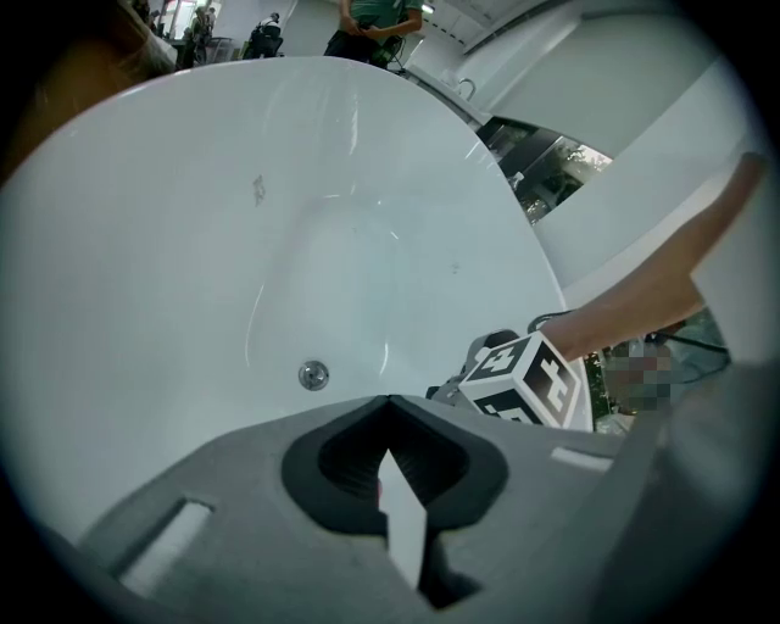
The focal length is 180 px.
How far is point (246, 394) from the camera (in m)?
0.291
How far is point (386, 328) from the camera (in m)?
0.510
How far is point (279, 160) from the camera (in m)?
0.319
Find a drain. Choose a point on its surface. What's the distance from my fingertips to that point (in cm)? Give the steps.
Where the fingertips would meet: pixel (403, 393), depth ≈ 11.0 cm
Drain: pixel (315, 375), depth ≈ 39.3 cm
Forward = object depth − fingertip depth = 39.3 − 11.0 = 28.3 cm
Right of the fingertips ≈ -18.3 cm
Down from the fingertips ≈ 10.1 cm
Total distance = √(forward² + right² + down²) = √(28.3² + (-18.3)² + 10.1²) = 35.2 cm
